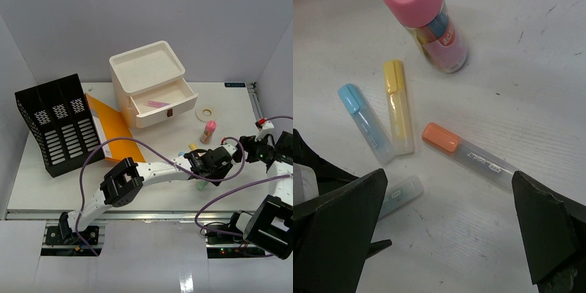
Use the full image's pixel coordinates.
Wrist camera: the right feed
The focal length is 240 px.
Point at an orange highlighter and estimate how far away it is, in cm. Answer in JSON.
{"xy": [467, 157], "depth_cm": 25.1}
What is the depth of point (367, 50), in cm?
31.7
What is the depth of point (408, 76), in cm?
29.6
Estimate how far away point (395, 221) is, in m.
0.278
